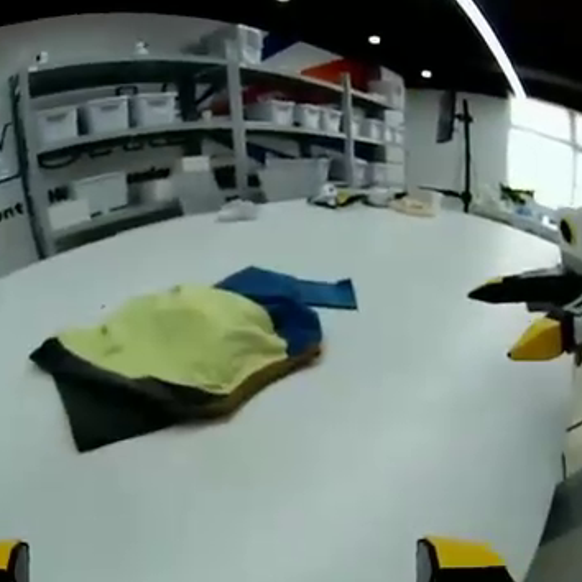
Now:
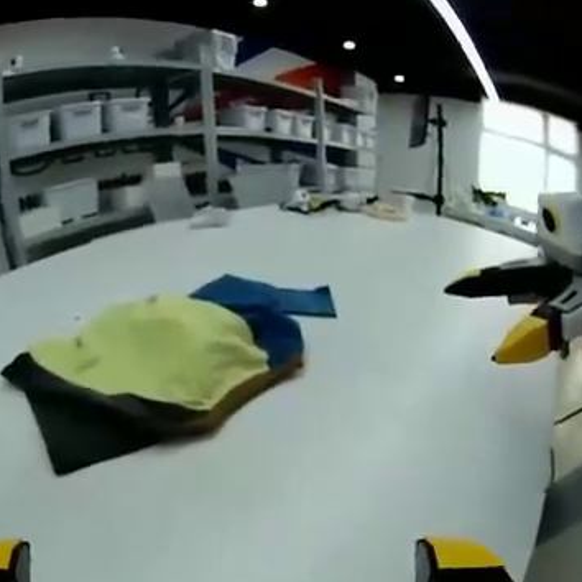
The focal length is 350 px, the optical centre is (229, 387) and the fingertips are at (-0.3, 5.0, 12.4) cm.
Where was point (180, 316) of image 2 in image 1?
[202, 306]
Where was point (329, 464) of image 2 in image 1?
[341, 450]
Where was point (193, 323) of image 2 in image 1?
[215, 312]
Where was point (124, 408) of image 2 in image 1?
[147, 391]
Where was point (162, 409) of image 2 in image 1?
[182, 392]
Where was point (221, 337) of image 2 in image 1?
[242, 327]
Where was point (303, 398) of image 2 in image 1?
[320, 386]
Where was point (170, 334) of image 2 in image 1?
[192, 323]
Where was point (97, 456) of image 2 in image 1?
[119, 434]
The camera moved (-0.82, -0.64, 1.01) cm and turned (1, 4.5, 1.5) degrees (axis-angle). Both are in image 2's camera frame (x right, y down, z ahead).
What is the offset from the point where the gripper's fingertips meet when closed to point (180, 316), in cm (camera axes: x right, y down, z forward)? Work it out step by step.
Same point in image 1: (202, 306)
Lens distortion: small
Without the rotation = (202, 306) rotated by (-1, -4.5, -1.5) degrees = (172, 313)
Parallax in x = 172 - 180 = -8 px, too small to triangulate
Depth ≈ 35.8 cm
Right of the camera ≈ -5.1 cm
Down from the camera ≈ -7.4 cm
From the fingertips = (right, down, depth) - fingertips = (-5.1, -7.4, 35.8) - (-0.3, 5.0, 12.4) = (-4.8, -12.4, 23.4) cm
Would the fingertips close on that exact spot? no
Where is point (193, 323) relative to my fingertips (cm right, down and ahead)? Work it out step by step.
Same point in image 1: (215, 312)
Lens distortion: small
Without the rotation = (215, 312) rotated by (-1, -4.5, -1.5) degrees = (186, 319)
Parallax in x = 186 - 193 = -7 px, too small to triangulate
Depth ≈ 35.4 cm
Right of the camera = (x - centre x) · depth / focal length = (193 - 229) · 35.4 / 350 = -3.6 cm
Down from the camera = (y - centre y) · depth / focal length = (323 - 387) · 35.4 / 350 = -6.5 cm
From the fingertips = (right, down, depth) - fingertips = (-3.6, -6.5, 35.4) - (-0.3, 5.0, 12.4) = (-3.3, -11.5, 23.0) cm
Would the fingertips close on that exact spot? no
